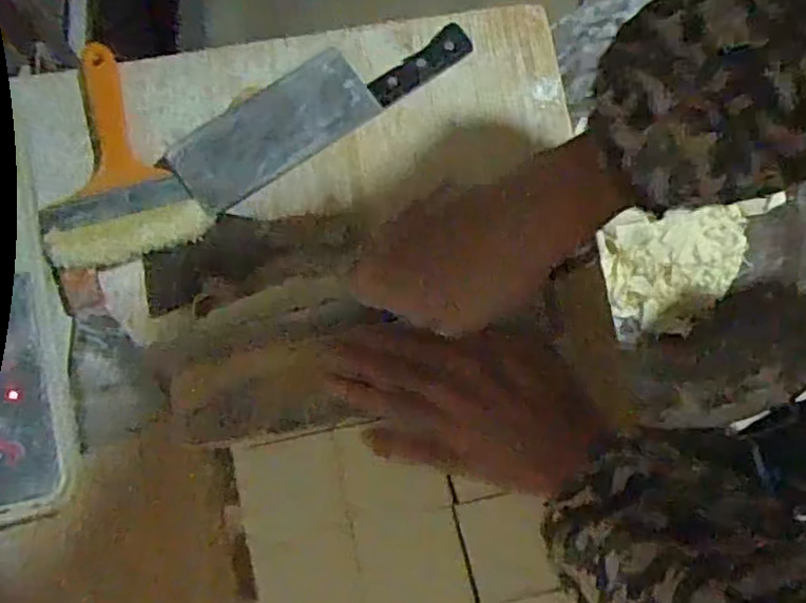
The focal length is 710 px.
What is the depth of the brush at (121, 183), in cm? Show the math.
Opposite edges: (98, 43), (98, 268)
Actual size parallel to the image plane ≈ 18.8 cm
Size in the image = 268 − 43 = 225 px
Distance = focal length × actual size ÷ size in the image = 710 × 18.8 ÷ 225 = 59.3 cm
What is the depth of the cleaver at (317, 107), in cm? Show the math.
Opposite edges: (184, 191), (451, 23)
Actual size parallel to the image plane ≈ 26.9 cm
Size in the image = √((451 − 184)² + (191 − 23)²) = 315 px
Distance = focal length × actual size ÷ size in the image = 710 × 26.9 ÷ 315 = 60.6 cm
